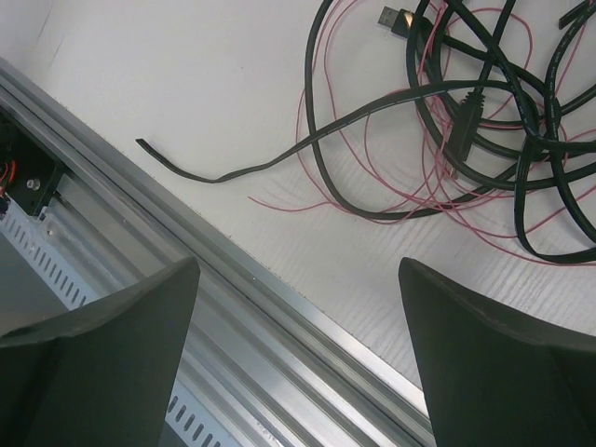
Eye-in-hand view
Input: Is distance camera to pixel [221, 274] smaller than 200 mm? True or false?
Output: false
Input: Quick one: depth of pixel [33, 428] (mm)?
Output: 64
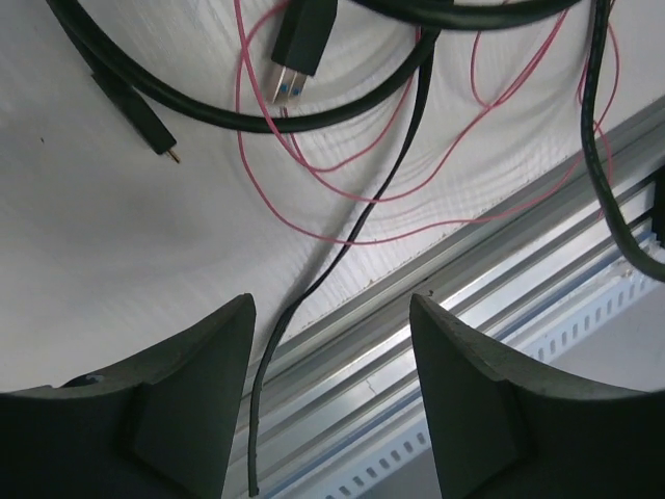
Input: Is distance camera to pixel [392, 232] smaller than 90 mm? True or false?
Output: false
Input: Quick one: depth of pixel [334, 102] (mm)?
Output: 152
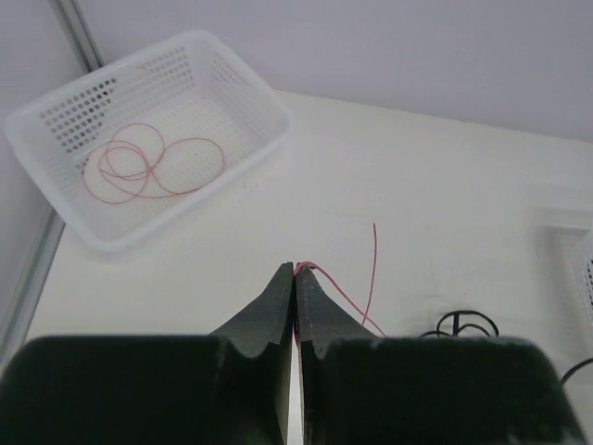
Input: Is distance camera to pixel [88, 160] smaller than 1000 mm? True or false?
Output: true
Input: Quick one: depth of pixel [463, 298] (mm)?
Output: 597
